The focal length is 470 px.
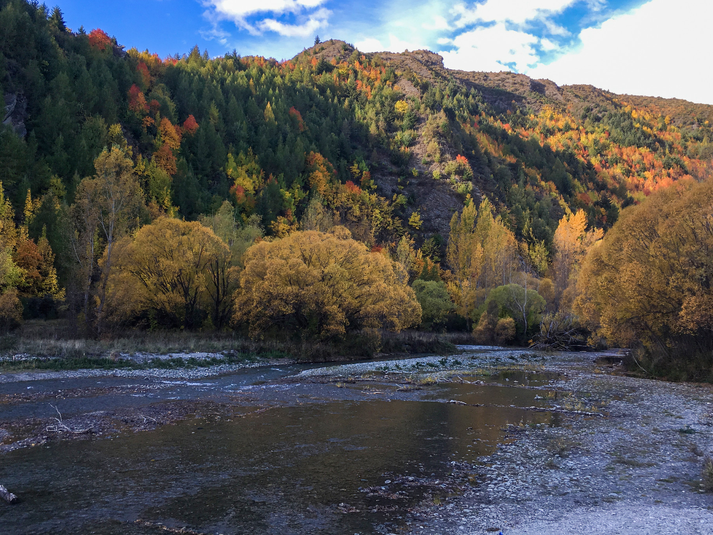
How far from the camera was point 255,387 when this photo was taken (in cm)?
2616

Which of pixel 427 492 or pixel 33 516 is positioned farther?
pixel 427 492

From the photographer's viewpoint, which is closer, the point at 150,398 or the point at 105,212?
the point at 150,398

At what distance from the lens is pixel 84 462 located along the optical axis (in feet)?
38.3

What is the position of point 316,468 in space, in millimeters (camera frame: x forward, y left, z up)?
(11959, 1023, -5091)

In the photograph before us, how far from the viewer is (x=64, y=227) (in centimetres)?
5749

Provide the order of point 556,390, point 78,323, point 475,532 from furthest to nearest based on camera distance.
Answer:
point 78,323, point 556,390, point 475,532

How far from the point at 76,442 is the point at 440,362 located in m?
32.1

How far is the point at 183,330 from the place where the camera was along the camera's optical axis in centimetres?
4733

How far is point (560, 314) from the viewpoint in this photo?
6428 cm

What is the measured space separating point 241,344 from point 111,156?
1988 centimetres

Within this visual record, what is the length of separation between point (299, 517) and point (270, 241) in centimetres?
5683

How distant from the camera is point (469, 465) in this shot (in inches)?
491

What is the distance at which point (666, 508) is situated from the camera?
31.1 ft

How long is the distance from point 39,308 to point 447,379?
47.9 m

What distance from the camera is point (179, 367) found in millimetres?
32441

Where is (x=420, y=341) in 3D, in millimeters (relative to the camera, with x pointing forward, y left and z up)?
(54796, -7373, -8528)

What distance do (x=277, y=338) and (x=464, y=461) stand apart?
34319mm

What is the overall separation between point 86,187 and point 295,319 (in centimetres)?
2192

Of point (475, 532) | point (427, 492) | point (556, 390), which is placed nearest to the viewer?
point (475, 532)

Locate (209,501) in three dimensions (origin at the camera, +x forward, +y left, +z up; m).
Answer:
(9.60, 3.02, -4.77)

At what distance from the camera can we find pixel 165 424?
16052 millimetres
